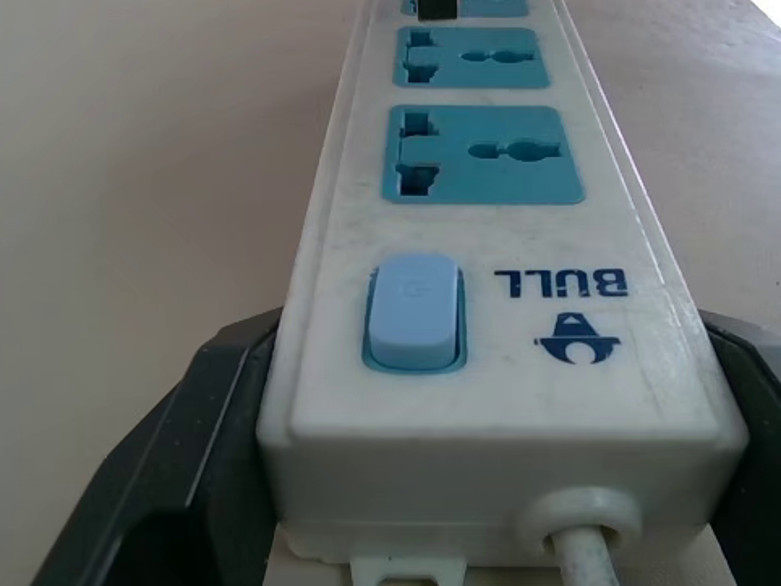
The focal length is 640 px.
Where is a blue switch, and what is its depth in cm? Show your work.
Pixel: (412, 316)
Endpoints: (370, 311), (458, 313)
Size in pixels = sqrt((458 - 370)**2 + (313 - 311)**2) = 88 px
Physical size ~ 1.1 cm
Distance from the camera = focal length * physical size / size in pixels = 640 * 1.1 / 88 = 8.0 cm
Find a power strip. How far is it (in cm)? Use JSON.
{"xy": [495, 381], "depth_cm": 7.5}
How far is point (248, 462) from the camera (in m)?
0.070
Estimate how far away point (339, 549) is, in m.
0.085
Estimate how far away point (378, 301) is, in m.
0.080
